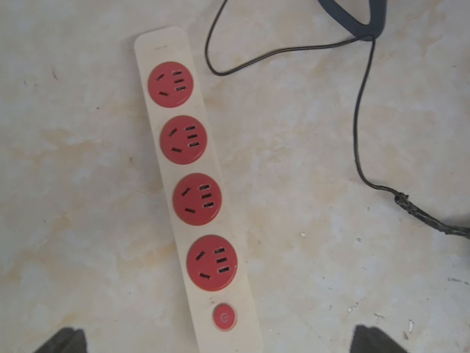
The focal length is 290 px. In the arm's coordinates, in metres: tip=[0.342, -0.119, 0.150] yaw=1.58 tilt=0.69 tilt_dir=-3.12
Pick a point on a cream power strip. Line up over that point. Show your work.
Cream power strip: at (210, 245)
Spot straight below the gripper: (212, 284)
Error right in the image ≈ -0.002 m
Error up in the image ≈ 0.026 m
Image right, in the arm's axes = (cos(yaw), sin(yaw)) = (cos(1.58), sin(1.58)) = (-0.009, 1.000)
Image up, in the arm's axes = (-sin(yaw), cos(yaw)) = (-1.000, -0.009)
Move = error right × image right + error up × image up = -0.002 × (-0.009, 1.000) + 0.026 × (-1.000, -0.009) = (-0.026, -0.002) m
Goal = tip + move = (0.342, -0.119) + (-0.026, -0.002) = (0.316, -0.121) m
Distance to move = √((-0.026)² + (-0.002)²) = 0.026 m
Already lined up (within 0.02 m)? 0.026 ≥ 0.02, so no
